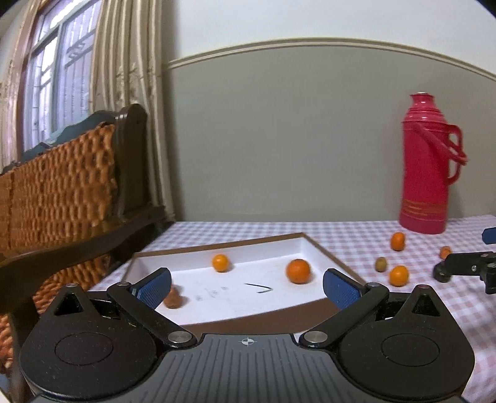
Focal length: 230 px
The dimpled mandarin at (298, 267) has a width of 3.8 centimetres.
When the shallow brown-rimmed box and the dimpled mandarin at (298, 267) are compared by distance to the camera, the closer is the shallow brown-rimmed box.
The direct distance between the shallow brown-rimmed box at (297, 308) and the dimpled mandarin at (298, 267) works out to 11.4 centimetres.
